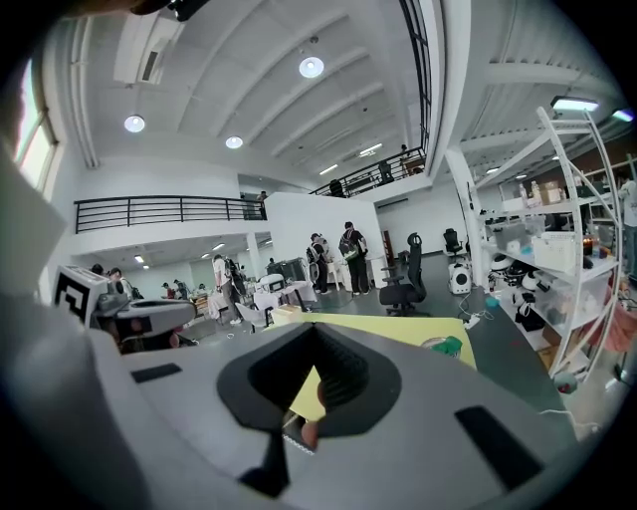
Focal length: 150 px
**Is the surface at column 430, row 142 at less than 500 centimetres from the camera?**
Yes.

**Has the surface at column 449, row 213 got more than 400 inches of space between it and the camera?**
No.

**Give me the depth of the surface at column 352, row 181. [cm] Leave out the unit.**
554.7

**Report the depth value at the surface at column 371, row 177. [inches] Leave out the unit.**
199.4

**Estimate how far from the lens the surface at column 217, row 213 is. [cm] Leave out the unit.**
442.0

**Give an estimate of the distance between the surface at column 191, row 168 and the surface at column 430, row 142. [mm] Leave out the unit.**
6639

